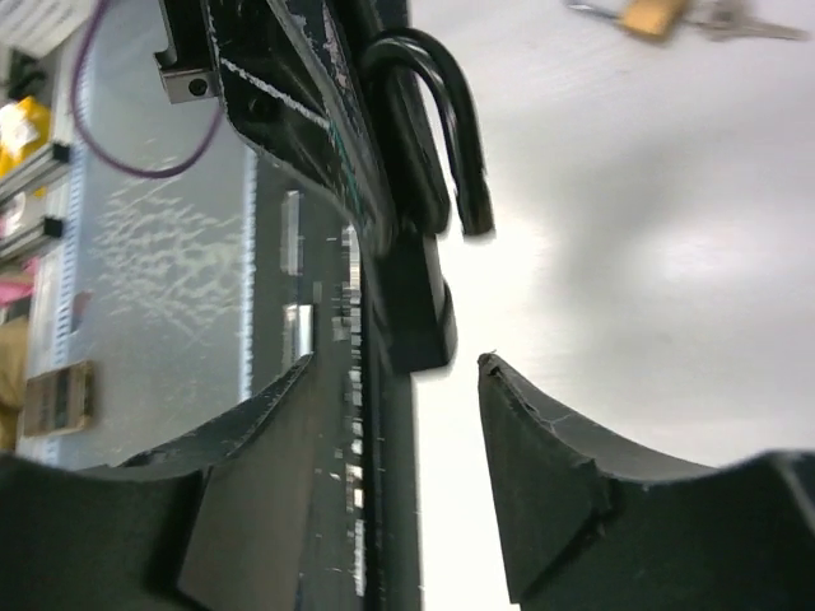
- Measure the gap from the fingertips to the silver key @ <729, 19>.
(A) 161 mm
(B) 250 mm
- B
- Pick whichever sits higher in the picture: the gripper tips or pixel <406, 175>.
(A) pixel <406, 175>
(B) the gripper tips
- A
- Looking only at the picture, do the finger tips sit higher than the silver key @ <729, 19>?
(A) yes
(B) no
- B
